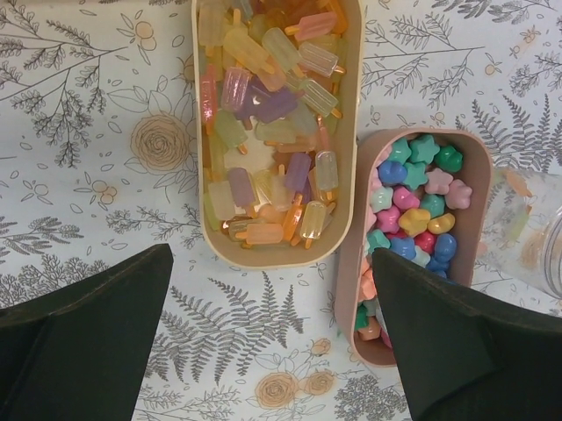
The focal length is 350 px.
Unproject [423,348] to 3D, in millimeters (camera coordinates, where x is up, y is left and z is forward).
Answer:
(-39, -44, 100)

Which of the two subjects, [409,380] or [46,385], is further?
[409,380]

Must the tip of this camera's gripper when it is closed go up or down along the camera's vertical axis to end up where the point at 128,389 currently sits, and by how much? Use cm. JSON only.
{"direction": "down", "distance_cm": 3.8}

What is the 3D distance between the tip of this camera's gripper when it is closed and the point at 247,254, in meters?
0.096

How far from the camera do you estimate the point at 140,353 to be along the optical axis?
0.119m

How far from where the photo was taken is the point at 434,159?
0.895 ft

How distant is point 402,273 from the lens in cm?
11.6

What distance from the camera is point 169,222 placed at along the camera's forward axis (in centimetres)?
25.4

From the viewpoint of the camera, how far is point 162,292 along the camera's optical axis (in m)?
0.141

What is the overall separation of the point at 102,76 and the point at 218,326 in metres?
0.203

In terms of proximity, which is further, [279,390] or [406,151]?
[279,390]

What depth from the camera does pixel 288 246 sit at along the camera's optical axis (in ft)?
0.845

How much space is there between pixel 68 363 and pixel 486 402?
0.301 feet

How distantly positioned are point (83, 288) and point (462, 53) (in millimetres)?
304

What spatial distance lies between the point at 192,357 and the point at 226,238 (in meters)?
0.114

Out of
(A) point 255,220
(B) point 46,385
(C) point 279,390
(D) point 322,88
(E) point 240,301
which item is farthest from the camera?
(C) point 279,390

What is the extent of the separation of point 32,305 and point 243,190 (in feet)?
0.557

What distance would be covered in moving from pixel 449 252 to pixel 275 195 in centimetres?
15.1

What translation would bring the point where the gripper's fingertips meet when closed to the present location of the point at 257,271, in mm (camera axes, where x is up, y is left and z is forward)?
(-29, 12, 130)

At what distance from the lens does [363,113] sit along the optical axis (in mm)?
264

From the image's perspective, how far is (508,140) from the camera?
29.8 cm

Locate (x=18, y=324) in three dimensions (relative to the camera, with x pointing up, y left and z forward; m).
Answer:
(-0.021, 0.049, 0.065)

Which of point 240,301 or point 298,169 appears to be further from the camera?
point 240,301

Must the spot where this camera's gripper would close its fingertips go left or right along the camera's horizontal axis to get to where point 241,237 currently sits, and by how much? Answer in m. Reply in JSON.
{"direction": "left", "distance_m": 0.022}

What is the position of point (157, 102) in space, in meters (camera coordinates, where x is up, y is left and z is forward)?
(0.075, 0.079, 0.231)

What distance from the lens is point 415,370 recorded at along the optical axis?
10.5 cm

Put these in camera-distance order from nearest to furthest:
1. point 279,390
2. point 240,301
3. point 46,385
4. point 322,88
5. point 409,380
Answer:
point 46,385
point 409,380
point 322,88
point 240,301
point 279,390
